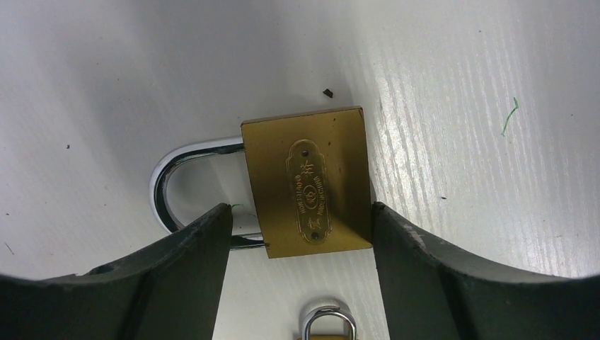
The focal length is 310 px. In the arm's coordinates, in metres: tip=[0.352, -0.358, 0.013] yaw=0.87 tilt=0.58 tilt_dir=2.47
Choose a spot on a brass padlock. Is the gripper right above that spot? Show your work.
Brass padlock: pixel (308, 180)
Going straight down, the gripper lands at: (300, 209)
Offset right in the image ≈ 0.004 m
Offset up in the image ≈ 0.020 m
Image right, in the arm's axes = (cos(yaw), sin(yaw)) = (cos(0.87), sin(0.87)) = (0.645, 0.764)
Image up, in the arm's axes = (-sin(yaw), cos(yaw)) = (-0.764, 0.645)
Move = offset right × image right + offset up × image up = 0.004 × (0.645, 0.764) + 0.020 × (-0.764, 0.645) = (-0.013, 0.016) m
New position = tip + move = (0.352, -0.358) + (-0.013, 0.016) = (0.339, -0.342) m
Length of the move = √((-0.013)² + 0.016²) = 0.021 m
Lined up (within 0.02 m)? 0.021 ≥ 0.02, so no
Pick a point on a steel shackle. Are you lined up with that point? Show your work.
Steel shackle: pixel (166, 180)
Going straight down, the gripper lands at: (300, 209)
Offset right in the image ≈ -0.064 m
Offset up in the image ≈ 0.014 m
Image right, in the arm's axes = (cos(yaw), sin(yaw)) = (cos(0.87), sin(0.87)) = (0.645, 0.764)
Image up, in the arm's axes = (-sin(yaw), cos(yaw)) = (-0.764, 0.645)
Move = offset right × image right + offset up × image up = -0.064 × (0.645, 0.764) + 0.014 × (-0.764, 0.645) = (-0.052, -0.040) m
New position = tip + move = (0.352, -0.358) + (-0.052, -0.040) = (0.300, -0.398) m
Length of the move = √((-0.052)² + (-0.040)²) = 0.066 m
Lined up (within 0.02 m)? 0.066 ≥ 0.02, so no
